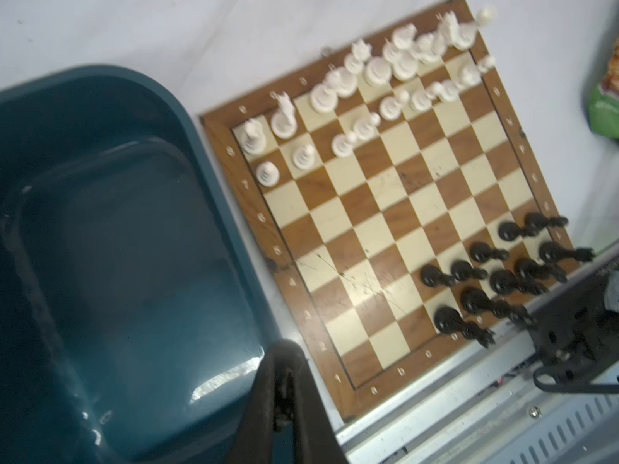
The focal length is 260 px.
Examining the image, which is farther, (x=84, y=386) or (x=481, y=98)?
(x=481, y=98)

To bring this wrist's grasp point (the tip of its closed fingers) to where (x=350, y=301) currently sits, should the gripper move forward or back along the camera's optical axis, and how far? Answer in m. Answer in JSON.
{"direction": "forward", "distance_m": 0.109}

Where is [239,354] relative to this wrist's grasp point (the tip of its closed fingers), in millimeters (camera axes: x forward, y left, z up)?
(103, 44, -39)

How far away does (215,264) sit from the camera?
19.4 centimetres

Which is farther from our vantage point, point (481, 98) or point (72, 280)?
point (481, 98)

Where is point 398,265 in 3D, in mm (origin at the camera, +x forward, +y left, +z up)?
(212, -68, -24)

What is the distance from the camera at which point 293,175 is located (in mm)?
195

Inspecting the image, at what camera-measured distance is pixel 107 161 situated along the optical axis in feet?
0.580

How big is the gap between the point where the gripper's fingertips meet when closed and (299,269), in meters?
0.103

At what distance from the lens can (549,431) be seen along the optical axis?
261mm

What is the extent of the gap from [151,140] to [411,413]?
29.4 centimetres

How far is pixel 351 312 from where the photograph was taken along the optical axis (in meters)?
0.204

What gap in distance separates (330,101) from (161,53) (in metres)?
0.135

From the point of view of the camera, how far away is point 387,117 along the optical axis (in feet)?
0.680

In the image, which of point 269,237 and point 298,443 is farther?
point 269,237

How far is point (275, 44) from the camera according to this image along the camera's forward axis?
0.683ft

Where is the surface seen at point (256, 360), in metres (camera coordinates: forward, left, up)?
(0.201, 0.042, -0.093)

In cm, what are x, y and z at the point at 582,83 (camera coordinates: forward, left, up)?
(27.2, -25.7, 13.3)

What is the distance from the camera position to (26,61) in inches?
6.60

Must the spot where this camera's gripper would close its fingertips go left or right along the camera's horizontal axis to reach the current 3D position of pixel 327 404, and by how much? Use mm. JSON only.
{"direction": "right", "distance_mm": 24}

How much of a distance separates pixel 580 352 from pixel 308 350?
23.9 centimetres

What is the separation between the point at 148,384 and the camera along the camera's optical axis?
18.3cm

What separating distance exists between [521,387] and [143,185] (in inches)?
14.16

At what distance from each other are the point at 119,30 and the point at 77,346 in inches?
8.75

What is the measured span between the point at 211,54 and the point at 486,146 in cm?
23.6
